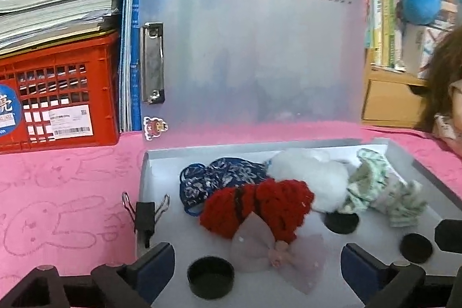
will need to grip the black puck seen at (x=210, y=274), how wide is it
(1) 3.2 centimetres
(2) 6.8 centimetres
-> 1
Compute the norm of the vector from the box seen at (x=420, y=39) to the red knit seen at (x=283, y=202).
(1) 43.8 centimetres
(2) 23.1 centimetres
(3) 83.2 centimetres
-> 1
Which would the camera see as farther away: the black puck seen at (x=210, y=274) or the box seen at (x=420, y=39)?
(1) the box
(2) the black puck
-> 1
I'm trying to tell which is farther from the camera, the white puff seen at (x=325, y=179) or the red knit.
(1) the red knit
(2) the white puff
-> 2
